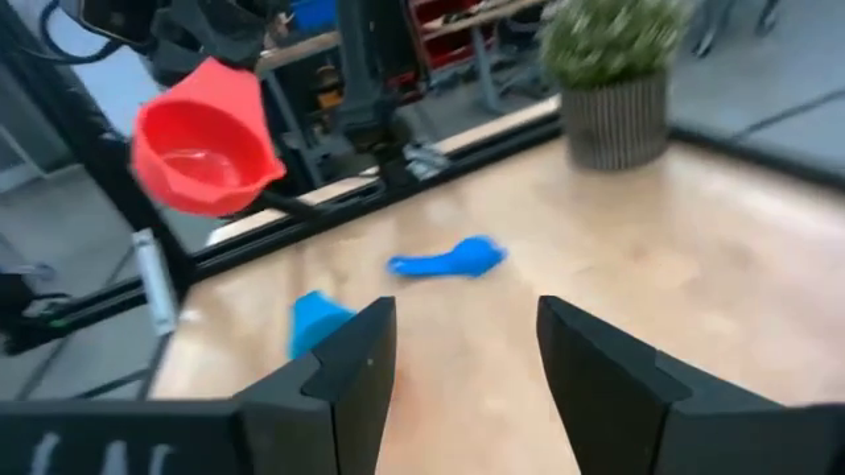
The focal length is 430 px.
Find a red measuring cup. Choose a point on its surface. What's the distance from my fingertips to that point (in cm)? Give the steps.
Where the fingertips would meet: at (465, 312), depth ~ 10.9 cm
Red measuring cup: at (206, 164), depth ~ 20.9 cm
Ahead = object depth - fingertip depth = 20.9 - 10.9 = 10.0 cm
Right of the fingertips ~ -11.8 cm
Down from the fingertips ~ -5.6 cm
Distance = sqrt(ahead**2 + right**2 + down**2) = sqrt(10.0**2 + (-11.8)**2 + (-5.6)**2) = 16.4 cm
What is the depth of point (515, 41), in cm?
338.1
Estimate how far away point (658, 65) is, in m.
0.475
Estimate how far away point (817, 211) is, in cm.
39.1
